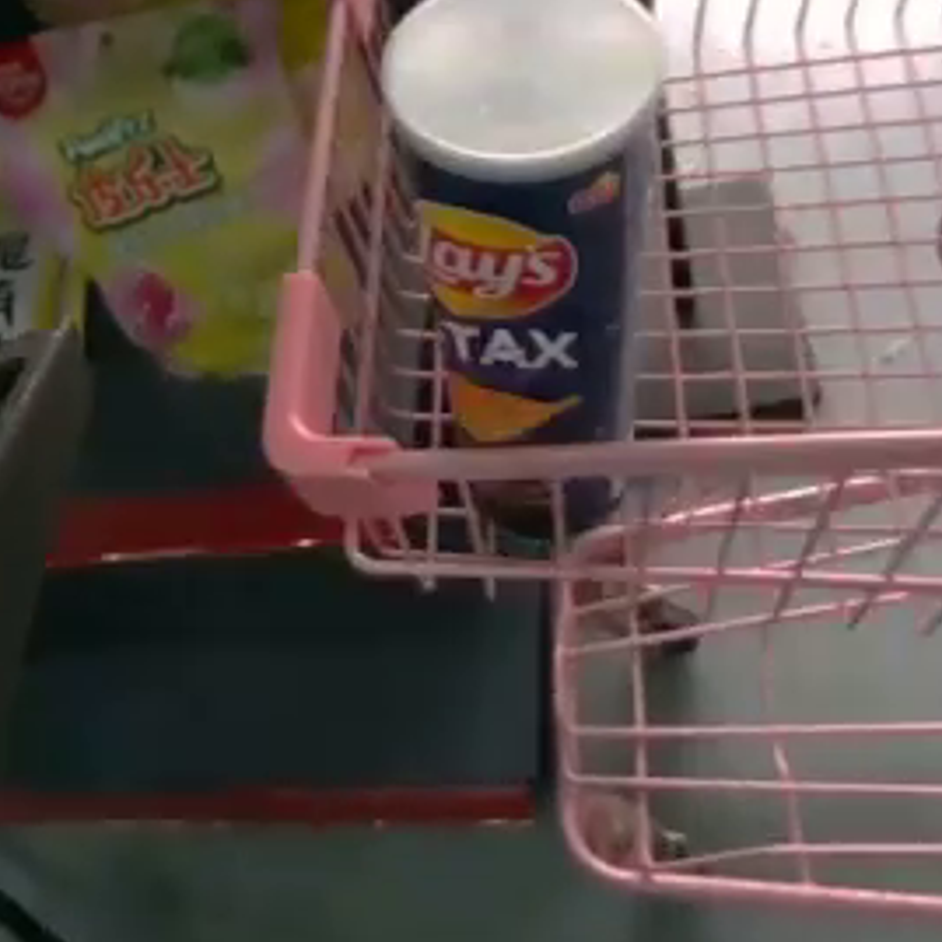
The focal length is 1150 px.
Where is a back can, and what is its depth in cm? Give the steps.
Position in the image: (527, 50)
Endpoints: (418, 210), (646, 210)
Span in the image = 646 − 418 = 228 px
Actual span ≈ 5.8 cm
Depth = focal length × actual span / span in the image = 1150 × 5.8 / 228 = 29.3 cm
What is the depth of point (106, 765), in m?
0.959
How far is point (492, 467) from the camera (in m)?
0.316
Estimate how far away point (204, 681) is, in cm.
97.2
